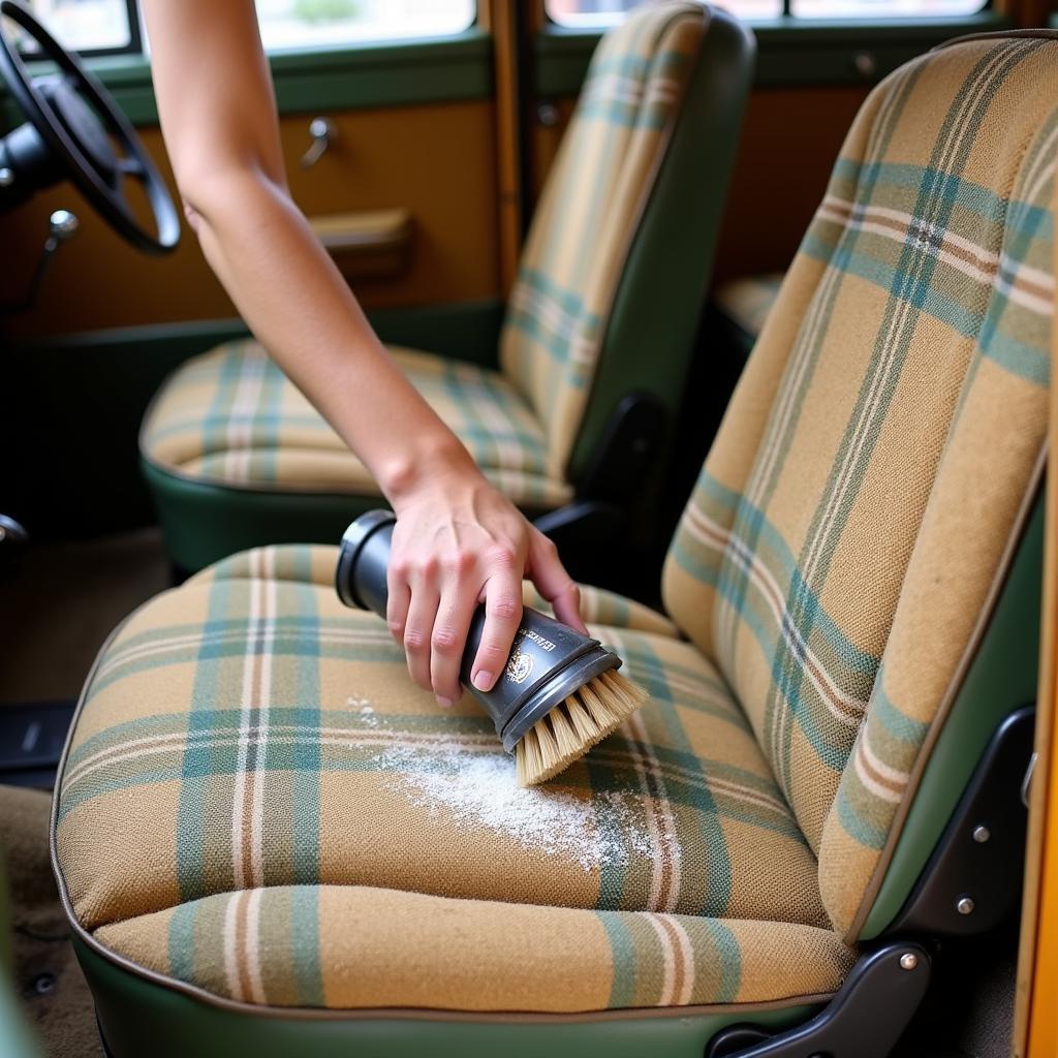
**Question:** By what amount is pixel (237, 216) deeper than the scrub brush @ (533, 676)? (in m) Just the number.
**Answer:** 0.198

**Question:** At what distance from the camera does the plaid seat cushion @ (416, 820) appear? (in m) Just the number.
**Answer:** 1.119

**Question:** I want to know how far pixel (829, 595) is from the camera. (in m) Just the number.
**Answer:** 1.137

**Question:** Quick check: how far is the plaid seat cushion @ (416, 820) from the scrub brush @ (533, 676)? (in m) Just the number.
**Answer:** 0.108

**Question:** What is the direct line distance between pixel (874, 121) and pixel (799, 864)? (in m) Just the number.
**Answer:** 0.479

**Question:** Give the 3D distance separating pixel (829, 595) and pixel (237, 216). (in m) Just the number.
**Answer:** 0.489

